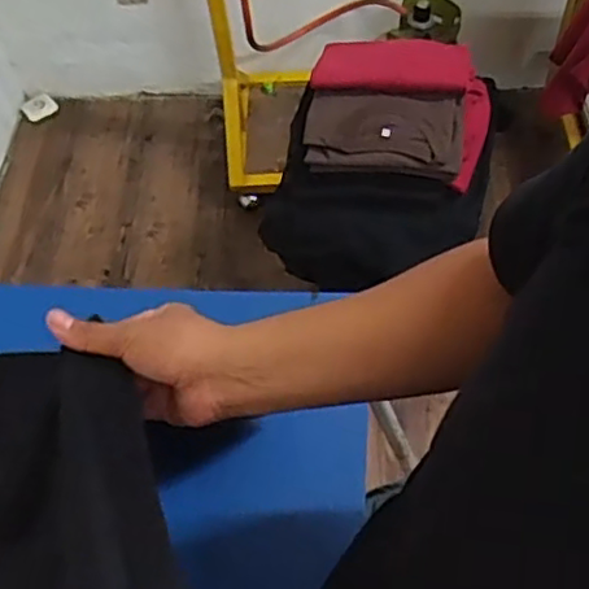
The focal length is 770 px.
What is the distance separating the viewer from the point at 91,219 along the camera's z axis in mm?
1963

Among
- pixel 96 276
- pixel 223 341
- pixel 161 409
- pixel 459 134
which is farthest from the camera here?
pixel 96 276

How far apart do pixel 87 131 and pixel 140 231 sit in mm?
423

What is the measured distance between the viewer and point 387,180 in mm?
1224

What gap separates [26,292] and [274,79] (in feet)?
4.162

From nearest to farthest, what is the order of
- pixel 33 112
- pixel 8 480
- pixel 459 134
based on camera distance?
pixel 8 480
pixel 459 134
pixel 33 112

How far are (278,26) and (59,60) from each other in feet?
2.017

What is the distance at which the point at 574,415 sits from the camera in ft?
1.271

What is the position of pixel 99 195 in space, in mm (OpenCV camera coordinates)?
(-491, -254, 1964)

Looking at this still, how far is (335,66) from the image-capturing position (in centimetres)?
124.4

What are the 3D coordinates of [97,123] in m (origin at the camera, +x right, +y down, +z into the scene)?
(-0.550, -0.481, 2.159)

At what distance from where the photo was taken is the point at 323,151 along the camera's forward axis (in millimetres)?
1209

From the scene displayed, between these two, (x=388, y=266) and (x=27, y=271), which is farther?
(x=27, y=271)

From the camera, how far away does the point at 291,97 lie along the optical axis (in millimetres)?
1972

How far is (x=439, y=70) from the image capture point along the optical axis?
120.0 cm

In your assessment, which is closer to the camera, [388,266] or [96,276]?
[388,266]

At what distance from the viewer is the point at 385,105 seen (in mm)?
1214

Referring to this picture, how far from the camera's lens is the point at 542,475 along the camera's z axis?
1.310 ft

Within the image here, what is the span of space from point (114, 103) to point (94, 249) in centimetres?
54.2

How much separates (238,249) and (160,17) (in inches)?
24.75

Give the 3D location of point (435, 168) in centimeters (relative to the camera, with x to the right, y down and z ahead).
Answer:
(22.5, -20.2, 120.1)

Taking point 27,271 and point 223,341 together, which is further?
point 27,271

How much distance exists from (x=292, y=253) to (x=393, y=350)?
0.793 m
